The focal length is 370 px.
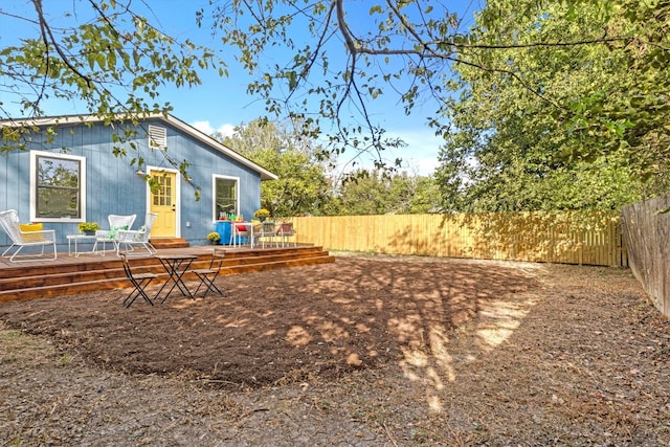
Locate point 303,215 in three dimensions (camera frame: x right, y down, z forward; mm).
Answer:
(-1862, -488, 21766)

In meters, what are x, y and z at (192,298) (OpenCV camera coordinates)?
(-2.05, 1.08, 5.36)

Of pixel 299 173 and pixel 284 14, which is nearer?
pixel 284 14

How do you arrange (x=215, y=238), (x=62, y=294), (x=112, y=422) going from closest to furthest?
1. (x=112, y=422)
2. (x=62, y=294)
3. (x=215, y=238)

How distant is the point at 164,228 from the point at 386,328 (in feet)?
27.0

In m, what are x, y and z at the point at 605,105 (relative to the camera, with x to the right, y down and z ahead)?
(2.07, -0.91, 2.86)

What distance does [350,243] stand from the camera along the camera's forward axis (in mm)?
16391

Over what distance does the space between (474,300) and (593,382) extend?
289cm

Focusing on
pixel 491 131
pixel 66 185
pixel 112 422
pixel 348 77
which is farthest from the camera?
pixel 491 131

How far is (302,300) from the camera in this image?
5.42 meters

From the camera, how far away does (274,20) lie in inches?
116

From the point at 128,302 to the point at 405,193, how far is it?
19759 millimetres

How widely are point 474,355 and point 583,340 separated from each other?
134cm

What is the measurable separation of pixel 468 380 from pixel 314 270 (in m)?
6.13

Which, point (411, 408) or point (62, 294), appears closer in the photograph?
point (411, 408)

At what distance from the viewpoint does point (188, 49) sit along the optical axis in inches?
119

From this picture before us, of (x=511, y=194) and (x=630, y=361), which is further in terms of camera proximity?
(x=511, y=194)

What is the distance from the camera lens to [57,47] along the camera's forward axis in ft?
7.98

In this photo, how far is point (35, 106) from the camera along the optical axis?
3.09m

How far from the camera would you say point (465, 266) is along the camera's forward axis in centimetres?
1052

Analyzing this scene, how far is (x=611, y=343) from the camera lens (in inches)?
147

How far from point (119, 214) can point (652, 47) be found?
10432mm

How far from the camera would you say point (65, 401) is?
2.48 meters
